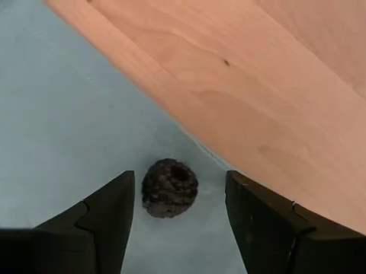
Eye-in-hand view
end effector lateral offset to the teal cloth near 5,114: Left by 3.3 inches.
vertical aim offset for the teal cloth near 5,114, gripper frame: Up by 1.1 inches.
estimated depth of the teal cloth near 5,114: 4.6 inches.
